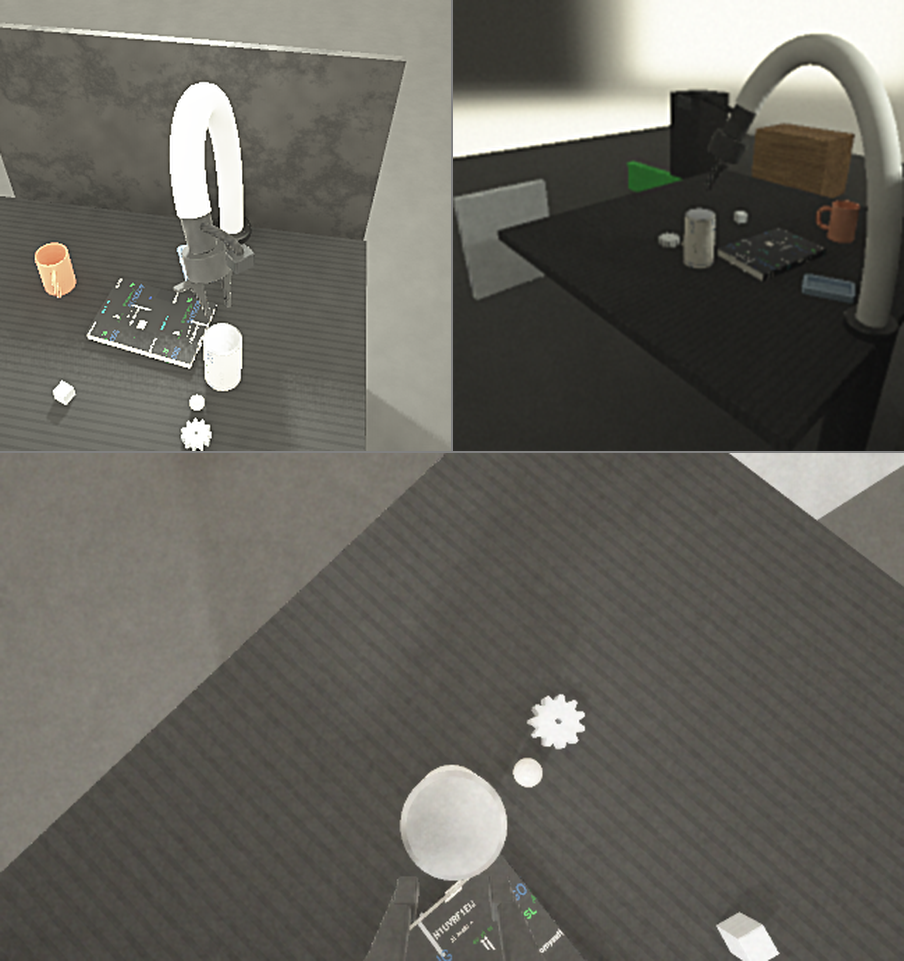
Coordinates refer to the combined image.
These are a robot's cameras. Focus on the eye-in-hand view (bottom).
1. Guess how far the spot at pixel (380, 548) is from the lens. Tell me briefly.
Seen from the camera, the spot at pixel (380, 548) lies at a depth of 36.7 centimetres.
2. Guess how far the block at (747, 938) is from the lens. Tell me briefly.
Seen from the camera, the block at (747, 938) lies at a depth of 29.4 centimetres.
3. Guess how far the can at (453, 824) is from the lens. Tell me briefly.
Seen from the camera, the can at (453, 824) lies at a depth of 21.1 centimetres.
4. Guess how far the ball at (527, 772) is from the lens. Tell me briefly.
Seen from the camera, the ball at (527, 772) lies at a depth of 31.1 centimetres.
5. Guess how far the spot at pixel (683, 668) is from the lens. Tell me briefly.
Seen from the camera, the spot at pixel (683, 668) lies at a depth of 35.3 centimetres.
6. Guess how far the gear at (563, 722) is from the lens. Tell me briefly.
Seen from the camera, the gear at (563, 722) lies at a depth of 32.8 centimetres.
